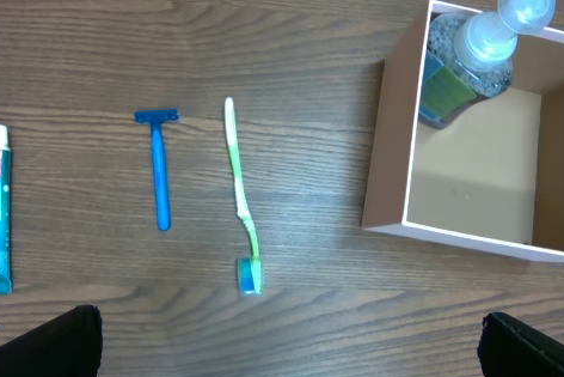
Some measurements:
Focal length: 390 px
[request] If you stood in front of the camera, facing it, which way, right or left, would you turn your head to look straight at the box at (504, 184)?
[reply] left
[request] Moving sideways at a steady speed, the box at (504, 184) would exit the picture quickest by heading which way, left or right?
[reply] right
